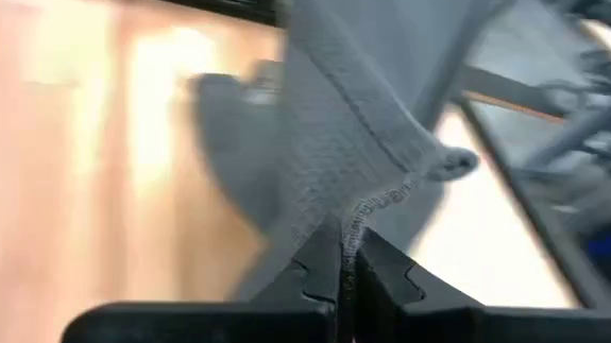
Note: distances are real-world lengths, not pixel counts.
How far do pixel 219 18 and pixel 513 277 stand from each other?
0.52 m

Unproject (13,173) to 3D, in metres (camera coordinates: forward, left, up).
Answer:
(0.267, 0.226, -0.002)

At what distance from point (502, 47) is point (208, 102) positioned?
3.86 metres

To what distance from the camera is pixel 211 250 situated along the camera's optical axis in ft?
0.97

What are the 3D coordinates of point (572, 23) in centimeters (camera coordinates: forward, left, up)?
(480.9, -381.3, 211.1)

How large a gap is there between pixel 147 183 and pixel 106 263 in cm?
7.6

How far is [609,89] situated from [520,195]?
3.50 metres

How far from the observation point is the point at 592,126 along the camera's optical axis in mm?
2112

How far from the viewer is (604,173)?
7.362 ft

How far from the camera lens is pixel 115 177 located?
29.7 cm

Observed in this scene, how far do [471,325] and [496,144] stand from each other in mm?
618

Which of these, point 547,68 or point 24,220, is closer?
point 24,220

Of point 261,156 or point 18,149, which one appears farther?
point 261,156

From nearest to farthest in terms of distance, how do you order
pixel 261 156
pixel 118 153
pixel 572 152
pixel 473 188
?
pixel 118 153 < pixel 261 156 < pixel 473 188 < pixel 572 152

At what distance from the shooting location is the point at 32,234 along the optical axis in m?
0.25

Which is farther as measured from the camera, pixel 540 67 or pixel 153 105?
pixel 540 67

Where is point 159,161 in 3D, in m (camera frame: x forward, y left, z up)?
(0.323, 0.136, 0.009)

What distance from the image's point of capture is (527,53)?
3.61 meters

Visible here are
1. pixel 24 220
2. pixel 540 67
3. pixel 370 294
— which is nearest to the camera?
pixel 370 294

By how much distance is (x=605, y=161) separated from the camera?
2252 mm

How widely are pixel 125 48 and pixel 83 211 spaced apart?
0.20m

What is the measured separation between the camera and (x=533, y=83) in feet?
10.51

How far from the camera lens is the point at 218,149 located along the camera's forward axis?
35.4 cm
